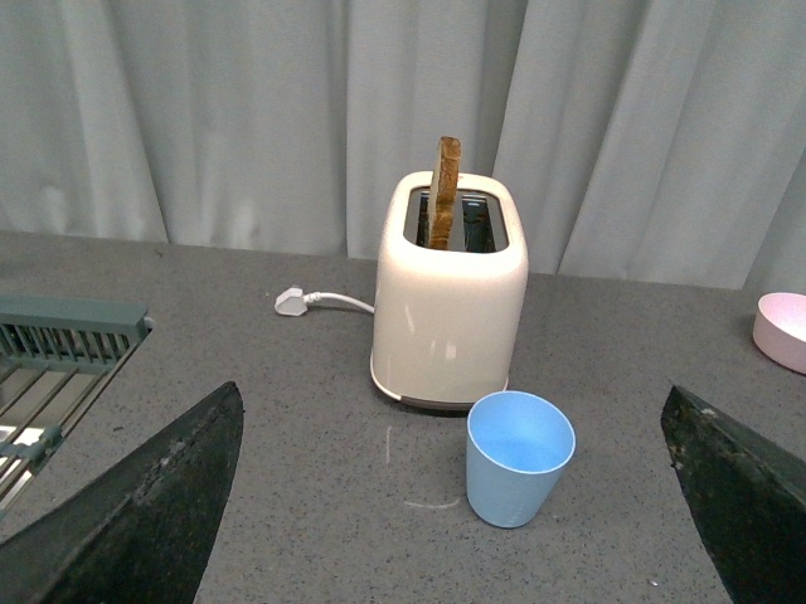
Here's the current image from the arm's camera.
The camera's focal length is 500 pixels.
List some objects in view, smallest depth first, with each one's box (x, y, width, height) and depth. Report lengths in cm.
bread slice: [427, 136, 34, 114]; 40.0 cm
light blue cup: [467, 391, 109, 137]; 41.8 cm
cream toaster: [370, 171, 158, 239]; 42.1 cm
gray dish rack: [0, 294, 149, 224]; 59.9 cm
gray curtain: [0, 0, 806, 293]; 60.4 cm

